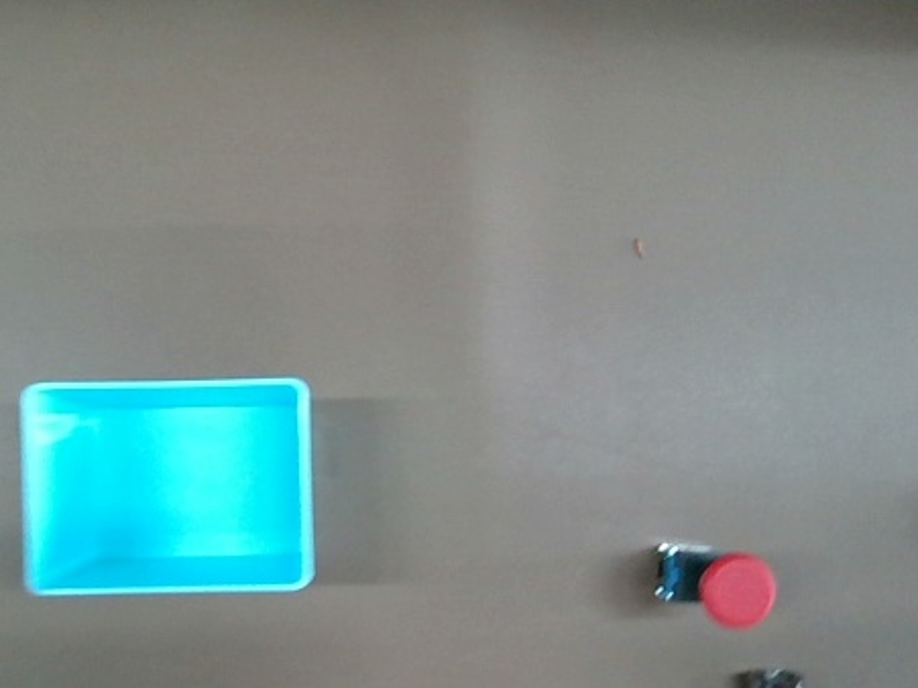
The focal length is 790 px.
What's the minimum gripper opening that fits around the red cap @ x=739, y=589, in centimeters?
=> Approximately 4.0 centimeters.
